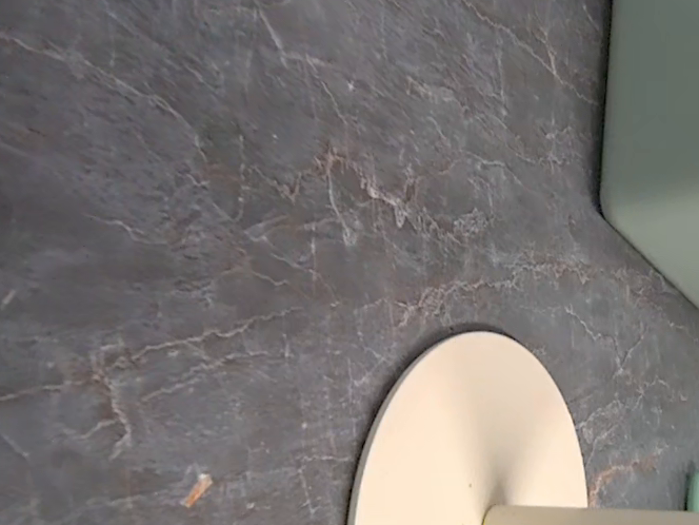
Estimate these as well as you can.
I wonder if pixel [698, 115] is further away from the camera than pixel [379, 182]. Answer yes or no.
yes
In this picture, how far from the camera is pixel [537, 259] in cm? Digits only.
30.4
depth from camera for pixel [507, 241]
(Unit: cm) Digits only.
29.0
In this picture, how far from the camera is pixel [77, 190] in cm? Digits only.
17.7
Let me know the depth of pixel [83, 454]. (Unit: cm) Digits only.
16.7
